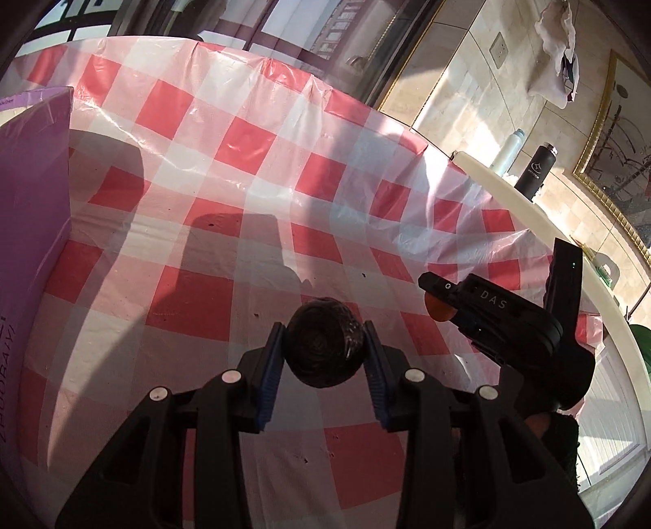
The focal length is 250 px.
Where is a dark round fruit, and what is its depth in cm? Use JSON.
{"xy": [325, 342], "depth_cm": 10.4}
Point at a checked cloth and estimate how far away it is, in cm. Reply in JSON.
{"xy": [228, 203], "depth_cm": 25.7}
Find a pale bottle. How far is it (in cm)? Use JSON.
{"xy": [508, 152], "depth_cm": 49.9}
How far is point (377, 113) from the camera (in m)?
0.271
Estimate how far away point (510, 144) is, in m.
0.487
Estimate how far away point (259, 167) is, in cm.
27.1
